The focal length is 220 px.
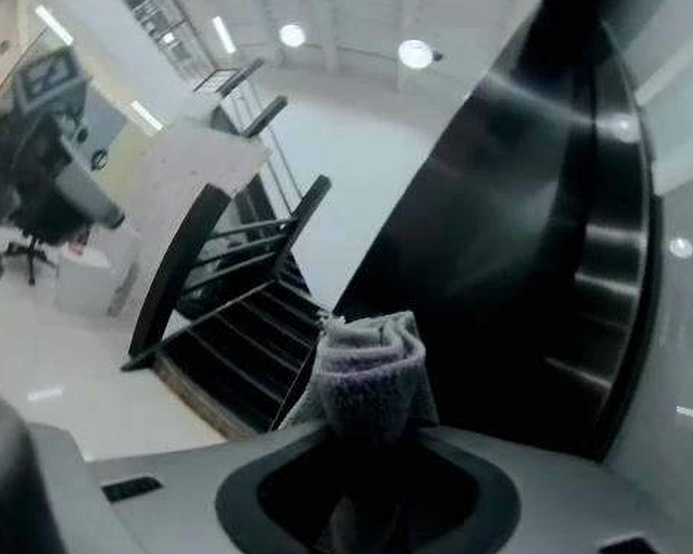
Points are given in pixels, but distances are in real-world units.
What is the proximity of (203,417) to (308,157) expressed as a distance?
3623 mm

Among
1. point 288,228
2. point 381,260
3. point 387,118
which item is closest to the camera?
point 381,260

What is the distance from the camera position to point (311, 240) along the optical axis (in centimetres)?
330.3

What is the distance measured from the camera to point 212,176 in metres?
1.704

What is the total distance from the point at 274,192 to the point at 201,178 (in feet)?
4.528

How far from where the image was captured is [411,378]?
77mm

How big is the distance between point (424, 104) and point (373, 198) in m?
2.318

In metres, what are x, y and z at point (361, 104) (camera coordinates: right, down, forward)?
(0.201, -3.192, 3.632)

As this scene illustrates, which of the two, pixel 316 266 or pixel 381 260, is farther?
pixel 316 266

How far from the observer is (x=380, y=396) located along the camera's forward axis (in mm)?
73

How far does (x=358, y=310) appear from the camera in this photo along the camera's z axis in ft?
0.671

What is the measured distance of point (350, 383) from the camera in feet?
0.243

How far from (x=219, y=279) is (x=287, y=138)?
2.887 meters

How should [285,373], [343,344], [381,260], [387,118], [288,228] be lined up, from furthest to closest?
[387,118] > [288,228] > [285,373] > [381,260] > [343,344]

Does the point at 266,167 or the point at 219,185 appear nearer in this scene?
the point at 219,185

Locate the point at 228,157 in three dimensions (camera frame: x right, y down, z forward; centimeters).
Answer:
(-101.4, -103.2, 173.1)

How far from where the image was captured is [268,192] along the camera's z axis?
3.060m

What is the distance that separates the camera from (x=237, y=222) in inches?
110.65

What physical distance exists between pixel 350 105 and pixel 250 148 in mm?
2959

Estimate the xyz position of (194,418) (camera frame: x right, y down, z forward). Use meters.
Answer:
(-1.000, 0.865, 1.123)

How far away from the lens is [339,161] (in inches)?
132.83

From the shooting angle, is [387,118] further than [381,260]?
Yes

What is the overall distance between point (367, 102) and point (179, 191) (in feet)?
11.723
